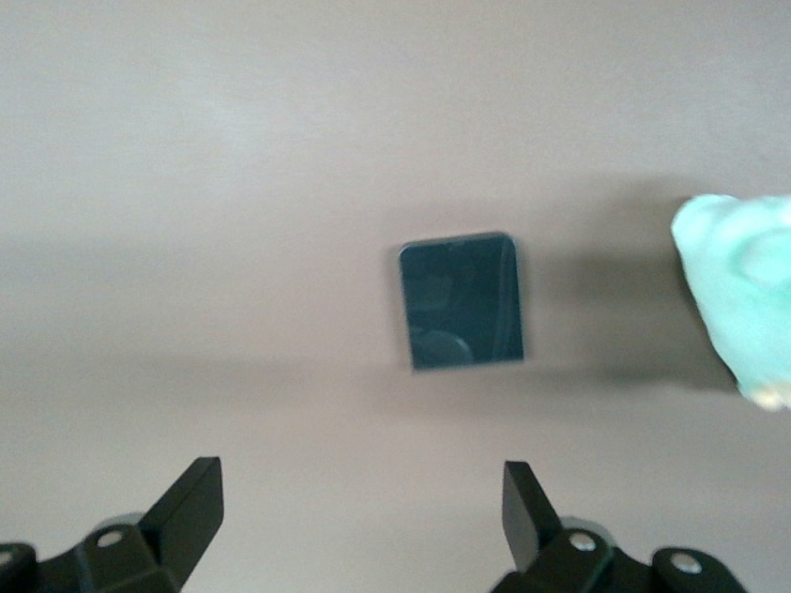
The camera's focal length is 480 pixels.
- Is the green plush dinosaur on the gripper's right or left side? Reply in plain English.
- Compared with the jaws, the green plush dinosaur is off to the right.
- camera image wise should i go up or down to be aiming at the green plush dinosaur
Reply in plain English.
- Pointing the TCP at the green plush dinosaur means moving it in the image up.
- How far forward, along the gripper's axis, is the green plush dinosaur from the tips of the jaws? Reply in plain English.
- Only counting the approach direction, the green plush dinosaur is forward of the fingertip plane by 0.072 m.
